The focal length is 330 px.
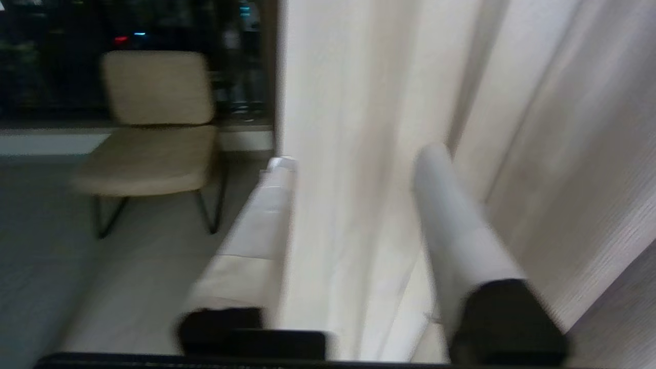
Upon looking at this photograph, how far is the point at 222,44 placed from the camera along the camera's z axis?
189.9 cm

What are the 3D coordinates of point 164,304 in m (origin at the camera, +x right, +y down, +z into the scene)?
(-0.727, 0.517, 1.447)

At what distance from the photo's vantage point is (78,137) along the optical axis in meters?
2.046

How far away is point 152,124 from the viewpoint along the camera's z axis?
1.845 m

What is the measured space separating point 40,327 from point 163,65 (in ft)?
4.308

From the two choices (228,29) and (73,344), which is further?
(228,29)

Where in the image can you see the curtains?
(354, 102)

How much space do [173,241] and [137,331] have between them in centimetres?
46.8

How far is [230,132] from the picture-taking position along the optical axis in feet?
6.986

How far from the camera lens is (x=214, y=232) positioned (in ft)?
5.736

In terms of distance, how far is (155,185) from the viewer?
1498mm

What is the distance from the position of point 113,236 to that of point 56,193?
552mm

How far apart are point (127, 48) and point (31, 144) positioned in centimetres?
90.5

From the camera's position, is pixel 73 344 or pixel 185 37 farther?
pixel 185 37

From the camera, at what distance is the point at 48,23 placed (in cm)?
176.1

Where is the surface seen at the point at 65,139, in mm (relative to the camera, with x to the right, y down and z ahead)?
(-1649, -302, 2044)

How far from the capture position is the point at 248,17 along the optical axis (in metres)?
1.817

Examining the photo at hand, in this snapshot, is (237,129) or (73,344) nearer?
(73,344)
